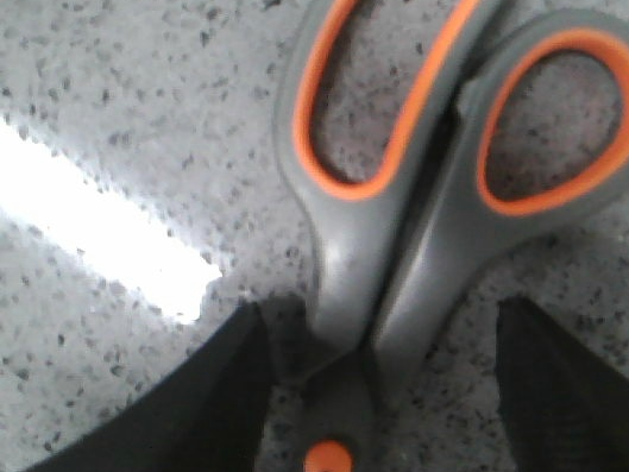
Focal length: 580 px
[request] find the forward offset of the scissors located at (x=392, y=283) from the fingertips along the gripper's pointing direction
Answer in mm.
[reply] Approximately 9 millimeters
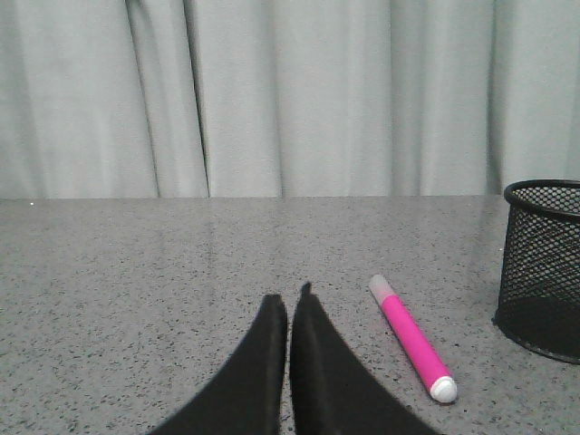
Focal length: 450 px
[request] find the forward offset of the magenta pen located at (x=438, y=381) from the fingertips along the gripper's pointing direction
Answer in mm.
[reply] Approximately 98 millimeters
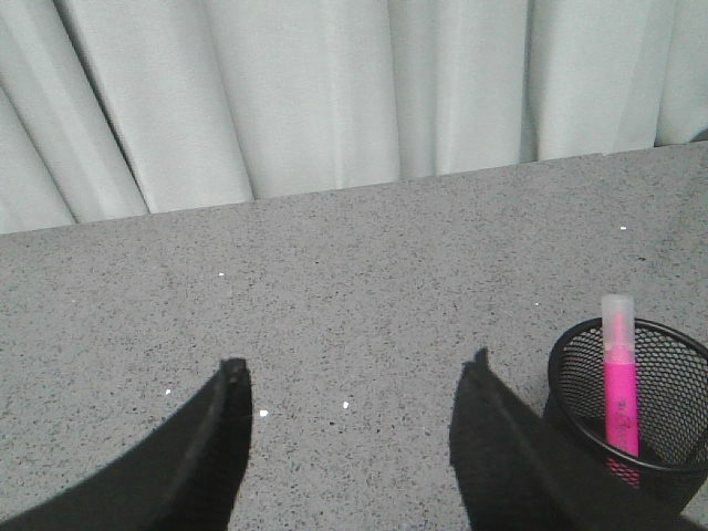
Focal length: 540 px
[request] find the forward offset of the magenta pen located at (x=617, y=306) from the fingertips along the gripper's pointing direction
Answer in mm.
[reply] Approximately 155 millimeters
